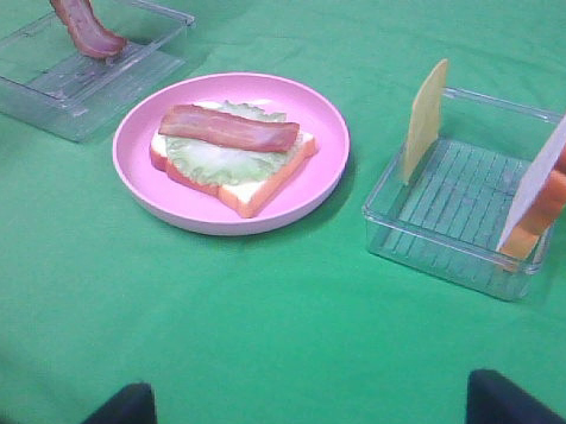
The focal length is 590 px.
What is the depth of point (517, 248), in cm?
43.9
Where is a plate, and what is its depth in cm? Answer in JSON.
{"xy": [182, 207], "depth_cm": 49.7}
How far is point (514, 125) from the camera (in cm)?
55.9
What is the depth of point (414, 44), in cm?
68.5
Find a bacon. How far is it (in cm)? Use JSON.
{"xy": [190, 121], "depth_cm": 52.7}
